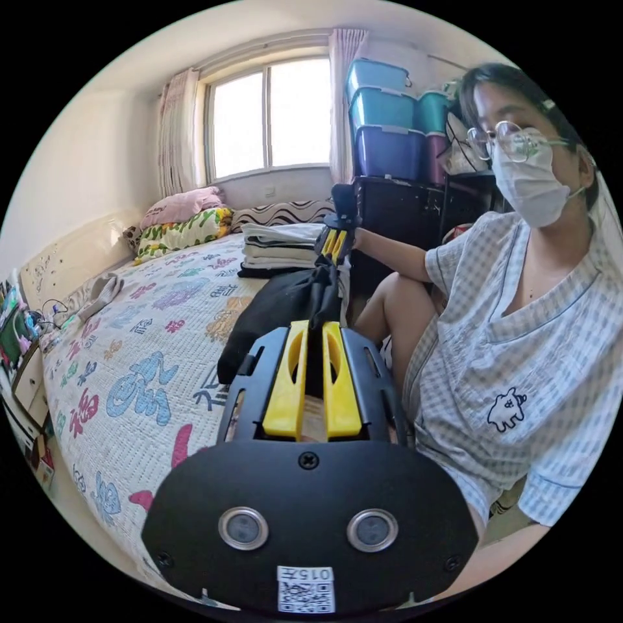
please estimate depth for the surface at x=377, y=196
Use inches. roughly 39.8 inches
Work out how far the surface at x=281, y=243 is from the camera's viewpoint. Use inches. roughly 22.0 inches
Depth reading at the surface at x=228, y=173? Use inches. roughly 67.5 inches
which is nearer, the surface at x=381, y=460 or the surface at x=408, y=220 the surface at x=381, y=460
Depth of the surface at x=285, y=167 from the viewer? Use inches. roughly 59.5 inches
